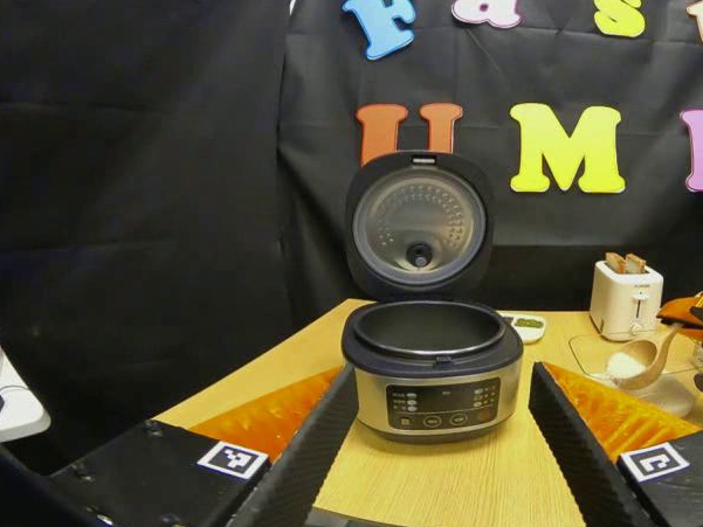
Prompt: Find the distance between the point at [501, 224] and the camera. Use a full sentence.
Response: The range from the camera to the point at [501, 224] is 96.8cm.

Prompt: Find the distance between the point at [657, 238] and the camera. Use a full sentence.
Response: The range from the camera to the point at [657, 238] is 80.8cm.

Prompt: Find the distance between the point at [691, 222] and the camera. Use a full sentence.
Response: The range from the camera to the point at [691, 222] is 75.8cm.

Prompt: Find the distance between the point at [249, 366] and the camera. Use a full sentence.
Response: The range from the camera to the point at [249, 366] is 63.5cm.

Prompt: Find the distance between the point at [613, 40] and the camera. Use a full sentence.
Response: The range from the camera to the point at [613, 40] is 72.7cm.

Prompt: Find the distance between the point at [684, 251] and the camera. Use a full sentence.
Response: The range from the camera to the point at [684, 251] is 78.5cm.

